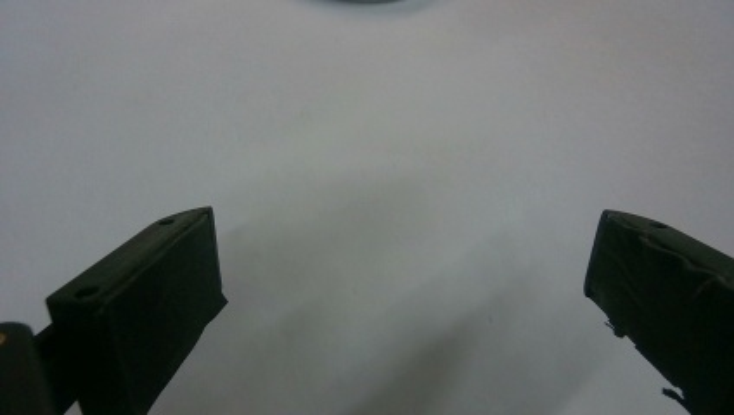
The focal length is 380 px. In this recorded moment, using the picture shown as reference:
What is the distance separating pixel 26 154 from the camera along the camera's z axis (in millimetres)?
146

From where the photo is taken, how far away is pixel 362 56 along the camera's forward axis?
0.194 m

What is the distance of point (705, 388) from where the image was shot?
0.203 feet

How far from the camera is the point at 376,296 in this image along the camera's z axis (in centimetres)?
13.4

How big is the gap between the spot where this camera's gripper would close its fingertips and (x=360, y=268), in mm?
31

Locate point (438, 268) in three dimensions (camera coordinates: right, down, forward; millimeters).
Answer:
(27, 23, 141)

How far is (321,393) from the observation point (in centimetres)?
11.7

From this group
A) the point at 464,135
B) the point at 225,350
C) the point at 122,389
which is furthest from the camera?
the point at 464,135

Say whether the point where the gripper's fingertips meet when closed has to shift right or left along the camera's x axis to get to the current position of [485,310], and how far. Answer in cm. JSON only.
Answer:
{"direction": "right", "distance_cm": 3.3}

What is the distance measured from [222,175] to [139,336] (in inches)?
3.76

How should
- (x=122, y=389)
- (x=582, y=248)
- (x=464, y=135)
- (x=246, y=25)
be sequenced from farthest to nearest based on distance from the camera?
(x=246, y=25)
(x=464, y=135)
(x=582, y=248)
(x=122, y=389)

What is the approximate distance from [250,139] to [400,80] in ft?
0.263

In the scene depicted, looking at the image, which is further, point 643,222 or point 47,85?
point 47,85

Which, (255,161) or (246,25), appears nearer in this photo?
(255,161)

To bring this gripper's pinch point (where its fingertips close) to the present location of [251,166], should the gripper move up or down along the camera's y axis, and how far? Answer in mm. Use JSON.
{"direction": "up", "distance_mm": 24}

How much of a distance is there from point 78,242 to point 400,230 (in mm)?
116

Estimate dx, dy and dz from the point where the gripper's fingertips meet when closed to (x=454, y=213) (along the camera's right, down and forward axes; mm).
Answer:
(26, -5, 40)

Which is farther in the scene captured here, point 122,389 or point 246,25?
point 246,25

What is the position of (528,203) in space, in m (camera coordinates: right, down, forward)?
(0.069, -0.002, 0.160)

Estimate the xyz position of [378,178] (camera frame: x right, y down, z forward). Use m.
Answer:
(0.005, -0.012, 0.158)

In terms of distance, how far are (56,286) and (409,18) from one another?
0.206 metres

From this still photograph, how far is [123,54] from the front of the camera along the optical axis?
177mm

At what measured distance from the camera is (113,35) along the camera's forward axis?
18.3 cm

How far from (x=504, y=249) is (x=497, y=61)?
0.367ft

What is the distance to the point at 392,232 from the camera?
0.147 m

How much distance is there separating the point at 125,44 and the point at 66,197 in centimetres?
8.7

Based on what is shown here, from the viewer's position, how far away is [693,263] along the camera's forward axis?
0.212 feet
